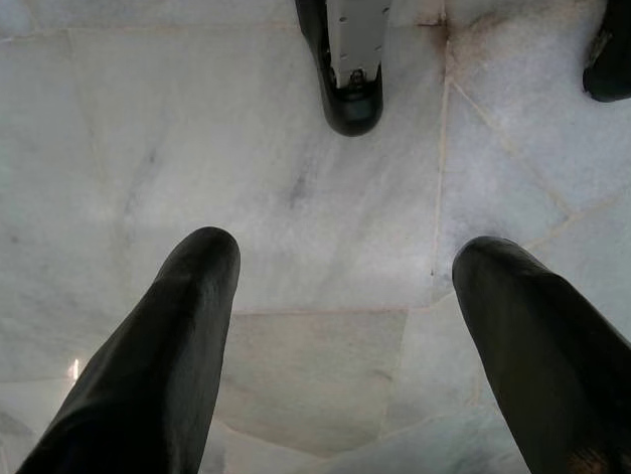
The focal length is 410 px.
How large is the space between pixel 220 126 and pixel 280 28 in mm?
138

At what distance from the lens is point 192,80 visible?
50.3 cm

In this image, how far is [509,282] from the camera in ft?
0.266

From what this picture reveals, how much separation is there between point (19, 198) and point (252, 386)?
426 mm

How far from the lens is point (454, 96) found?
513mm

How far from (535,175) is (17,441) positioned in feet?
3.073

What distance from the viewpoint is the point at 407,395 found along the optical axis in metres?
0.650

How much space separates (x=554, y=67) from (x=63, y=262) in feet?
2.336

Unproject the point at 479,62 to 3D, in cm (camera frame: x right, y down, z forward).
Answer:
(20.4, -21.6, 50.1)

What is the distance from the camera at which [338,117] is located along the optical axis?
0.496 metres

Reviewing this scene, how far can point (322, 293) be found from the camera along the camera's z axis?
58.6 cm

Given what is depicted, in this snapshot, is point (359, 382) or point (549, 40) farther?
point (359, 382)

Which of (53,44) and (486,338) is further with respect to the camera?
(53,44)

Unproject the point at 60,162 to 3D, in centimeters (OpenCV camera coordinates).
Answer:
(-33.7, -9.8, 54.1)

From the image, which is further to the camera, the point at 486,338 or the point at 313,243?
the point at 313,243

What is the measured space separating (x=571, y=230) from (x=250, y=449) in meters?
0.618

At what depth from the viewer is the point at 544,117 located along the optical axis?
52.1 centimetres

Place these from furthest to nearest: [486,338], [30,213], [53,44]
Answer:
[30,213]
[53,44]
[486,338]

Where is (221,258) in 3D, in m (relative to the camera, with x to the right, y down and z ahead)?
(-0.021, 0.005, 0.093)

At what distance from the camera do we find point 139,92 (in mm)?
508

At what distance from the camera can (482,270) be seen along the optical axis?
0.303 feet

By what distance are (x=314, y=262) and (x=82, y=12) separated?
412 mm

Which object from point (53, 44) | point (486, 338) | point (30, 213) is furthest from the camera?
point (30, 213)
